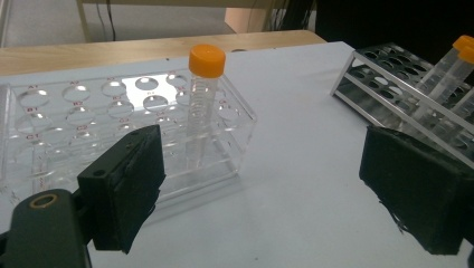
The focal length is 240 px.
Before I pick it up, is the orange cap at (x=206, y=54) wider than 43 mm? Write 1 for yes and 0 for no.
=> 0
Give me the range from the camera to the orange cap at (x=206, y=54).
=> roughly 136 mm
